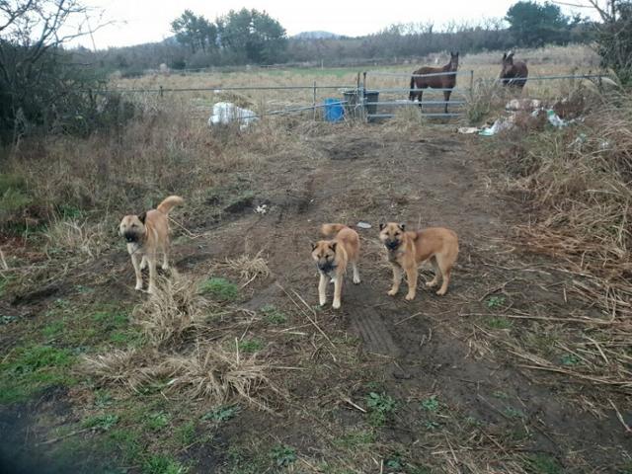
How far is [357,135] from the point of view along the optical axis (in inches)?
539

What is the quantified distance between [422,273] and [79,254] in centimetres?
522

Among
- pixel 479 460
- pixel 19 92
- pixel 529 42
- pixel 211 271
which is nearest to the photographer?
pixel 479 460

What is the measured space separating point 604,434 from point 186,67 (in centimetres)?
5126

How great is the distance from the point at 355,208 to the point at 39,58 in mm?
8149

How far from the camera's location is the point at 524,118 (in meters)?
10.7

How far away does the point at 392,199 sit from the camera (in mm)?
8469

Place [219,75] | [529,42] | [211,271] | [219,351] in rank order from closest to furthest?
[219,351]
[211,271]
[219,75]
[529,42]

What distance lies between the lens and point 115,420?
3.66 metres

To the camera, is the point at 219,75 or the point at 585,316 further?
the point at 219,75

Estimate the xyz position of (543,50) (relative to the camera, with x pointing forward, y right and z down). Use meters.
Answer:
(37.97, 20.05, -16.40)

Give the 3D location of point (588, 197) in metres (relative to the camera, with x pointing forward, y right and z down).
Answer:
(7.18, 4.53, -0.67)

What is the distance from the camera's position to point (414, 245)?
207 inches

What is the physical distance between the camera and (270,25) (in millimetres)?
55938

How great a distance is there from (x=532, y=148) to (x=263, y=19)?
179 feet

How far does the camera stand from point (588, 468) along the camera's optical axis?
3121 mm

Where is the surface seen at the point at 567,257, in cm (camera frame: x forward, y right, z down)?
(611, 356, 29)

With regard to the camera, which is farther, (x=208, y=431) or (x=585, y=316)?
(x=585, y=316)

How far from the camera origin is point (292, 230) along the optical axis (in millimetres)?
7516

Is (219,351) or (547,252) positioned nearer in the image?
(219,351)

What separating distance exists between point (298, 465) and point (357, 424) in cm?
61

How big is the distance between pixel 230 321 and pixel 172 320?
65cm

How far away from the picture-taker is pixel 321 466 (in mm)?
3182
